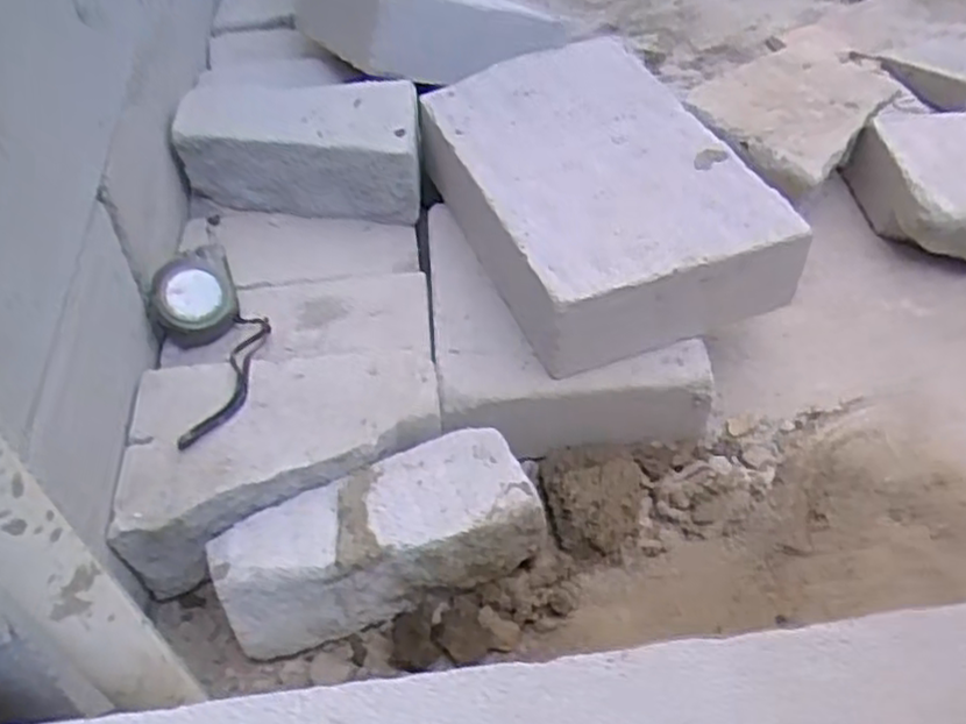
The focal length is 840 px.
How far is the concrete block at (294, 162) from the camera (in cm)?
73.8
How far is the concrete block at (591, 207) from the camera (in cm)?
67.1
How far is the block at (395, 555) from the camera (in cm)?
53.5
